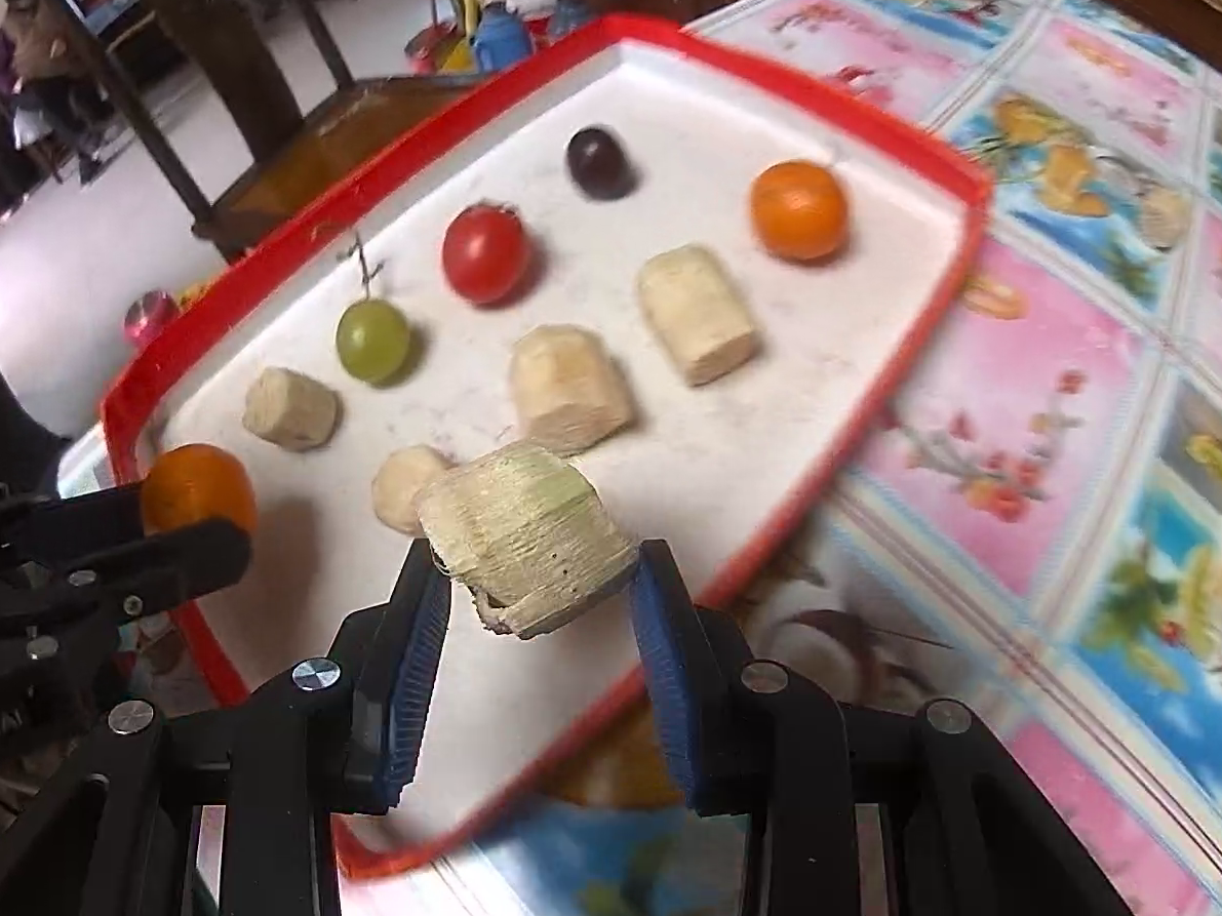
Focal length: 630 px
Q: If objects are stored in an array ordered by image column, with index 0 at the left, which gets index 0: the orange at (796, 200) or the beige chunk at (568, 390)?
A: the beige chunk
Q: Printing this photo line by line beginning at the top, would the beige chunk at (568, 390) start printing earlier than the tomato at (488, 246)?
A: no
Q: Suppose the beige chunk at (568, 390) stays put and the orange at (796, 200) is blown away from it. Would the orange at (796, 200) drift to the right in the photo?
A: yes
